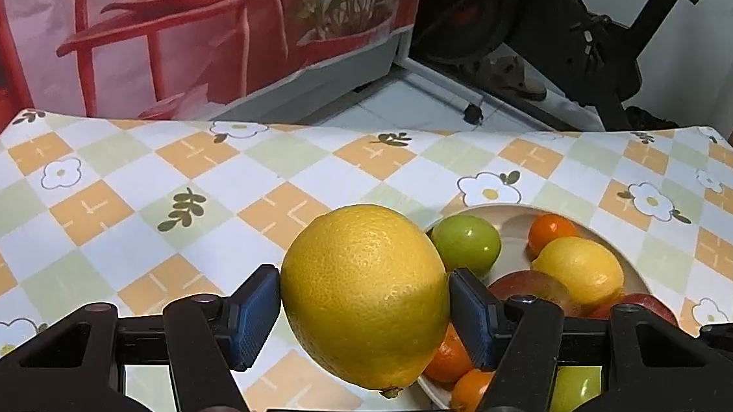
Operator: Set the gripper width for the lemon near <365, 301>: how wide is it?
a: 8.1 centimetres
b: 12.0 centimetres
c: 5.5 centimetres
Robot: c: 5.5 centimetres
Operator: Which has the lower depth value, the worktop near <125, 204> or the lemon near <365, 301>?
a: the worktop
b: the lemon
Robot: b: the lemon
